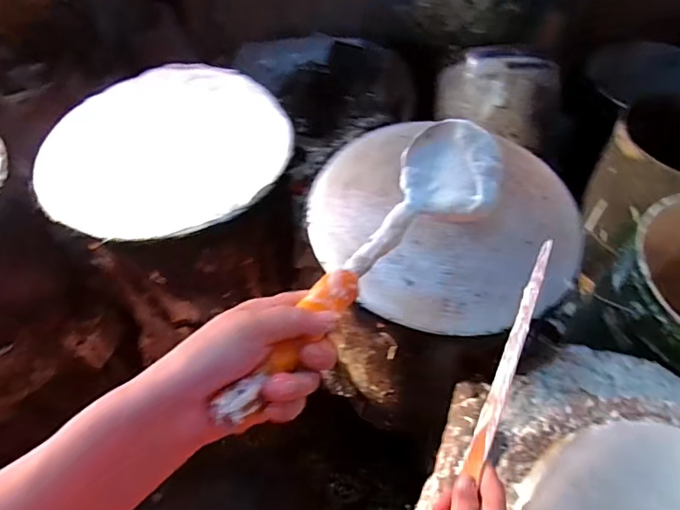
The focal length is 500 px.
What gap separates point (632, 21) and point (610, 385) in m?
1.033

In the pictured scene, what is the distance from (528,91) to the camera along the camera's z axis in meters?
1.025

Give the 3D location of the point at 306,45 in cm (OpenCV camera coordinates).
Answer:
(-8.2, -52.7, 126.2)

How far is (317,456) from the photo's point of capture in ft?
4.545

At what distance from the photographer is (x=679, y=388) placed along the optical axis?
725 mm

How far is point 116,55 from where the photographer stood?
1.369 m

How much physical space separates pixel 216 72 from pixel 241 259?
0.352m

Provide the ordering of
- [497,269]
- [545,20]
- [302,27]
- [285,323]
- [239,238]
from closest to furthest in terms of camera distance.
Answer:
[285,323], [497,269], [239,238], [545,20], [302,27]

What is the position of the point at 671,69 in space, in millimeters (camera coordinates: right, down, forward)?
(798, -447, 1186)

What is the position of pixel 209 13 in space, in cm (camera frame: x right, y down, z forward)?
(-35.8, -66.2, 138.4)

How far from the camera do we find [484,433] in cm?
49.3

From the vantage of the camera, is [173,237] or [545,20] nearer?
[173,237]

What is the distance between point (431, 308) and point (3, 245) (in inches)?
27.16

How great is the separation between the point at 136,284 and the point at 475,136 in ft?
2.065

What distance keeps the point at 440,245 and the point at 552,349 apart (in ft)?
0.802

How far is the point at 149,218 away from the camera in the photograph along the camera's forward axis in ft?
2.434

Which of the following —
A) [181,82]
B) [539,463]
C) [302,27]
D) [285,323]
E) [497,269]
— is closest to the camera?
[285,323]

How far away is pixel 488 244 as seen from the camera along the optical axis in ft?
2.242

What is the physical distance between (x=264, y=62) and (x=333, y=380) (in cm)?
79.3

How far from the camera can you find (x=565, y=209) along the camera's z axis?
72.0 centimetres

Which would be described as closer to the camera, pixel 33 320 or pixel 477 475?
pixel 477 475

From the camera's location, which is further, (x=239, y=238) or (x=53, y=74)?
(x=53, y=74)

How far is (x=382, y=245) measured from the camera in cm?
42.6
